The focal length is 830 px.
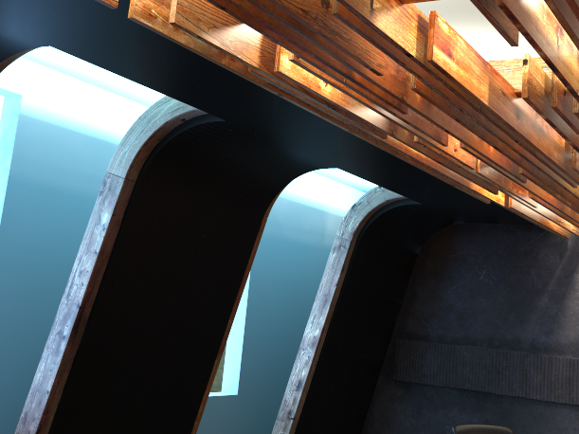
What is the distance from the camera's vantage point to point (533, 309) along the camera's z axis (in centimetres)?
884

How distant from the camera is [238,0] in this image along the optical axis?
275 cm

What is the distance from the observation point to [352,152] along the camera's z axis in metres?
5.76

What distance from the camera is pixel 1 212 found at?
601 centimetres

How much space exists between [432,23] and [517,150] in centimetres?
173

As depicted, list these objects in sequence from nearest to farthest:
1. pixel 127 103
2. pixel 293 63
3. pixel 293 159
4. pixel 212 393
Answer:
pixel 293 63, pixel 293 159, pixel 127 103, pixel 212 393

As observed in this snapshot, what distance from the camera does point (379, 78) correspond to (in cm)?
357

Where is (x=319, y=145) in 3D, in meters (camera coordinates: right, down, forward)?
(0.21, -0.49, 5.64)

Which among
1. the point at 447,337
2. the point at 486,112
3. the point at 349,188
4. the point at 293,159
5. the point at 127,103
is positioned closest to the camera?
the point at 486,112

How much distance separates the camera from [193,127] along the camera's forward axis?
17.4 ft

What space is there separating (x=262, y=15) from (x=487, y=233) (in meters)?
6.76

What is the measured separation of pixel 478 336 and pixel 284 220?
243 cm

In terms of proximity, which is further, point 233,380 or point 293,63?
point 233,380

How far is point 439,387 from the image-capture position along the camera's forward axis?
9.25 metres

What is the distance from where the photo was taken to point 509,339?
8932mm

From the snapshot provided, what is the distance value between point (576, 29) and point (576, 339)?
6405 millimetres

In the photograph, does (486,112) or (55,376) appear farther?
(55,376)

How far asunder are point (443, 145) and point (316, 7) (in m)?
1.95

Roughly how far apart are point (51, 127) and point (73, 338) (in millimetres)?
1792

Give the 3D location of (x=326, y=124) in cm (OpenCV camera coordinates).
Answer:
(22, -56, 499)

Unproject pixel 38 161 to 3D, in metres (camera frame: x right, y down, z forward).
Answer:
(-1.89, -0.42, 6.26)

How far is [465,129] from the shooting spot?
14.9 feet
